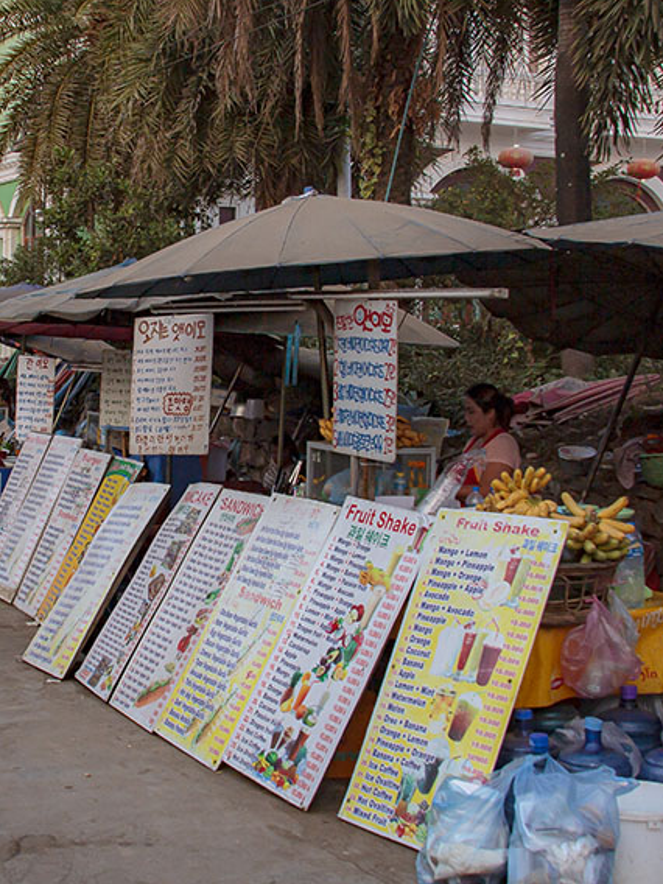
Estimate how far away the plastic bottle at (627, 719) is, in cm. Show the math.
Endpoints: (615, 706), (662, 745)
Physical span ≈ 24.4 cm
Apparent span = √((662 − 615)² + (745 − 706)²) = 61 px
Focal length ≈ 1260 px
Depth = focal length × physical span / apparent span = 1260 × 24.4 / 61 = 504.0 cm
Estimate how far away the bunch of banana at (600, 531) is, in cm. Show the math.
Endpoints: (556, 511), (632, 511)
Physical span ≈ 30.4 cm
Apparent span = 632 − 556 = 76 px
Depth = focal length × physical span / apparent span = 1260 × 30.4 / 76 = 504.0 cm
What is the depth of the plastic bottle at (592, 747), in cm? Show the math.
Endpoints: (558, 759), (628, 759)
Physical span ≈ 26.0 cm
Apparent span = 628 − 558 = 70 px
Depth = focal length × physical span / apparent span = 1260 × 26.0 / 70 = 468.0 cm
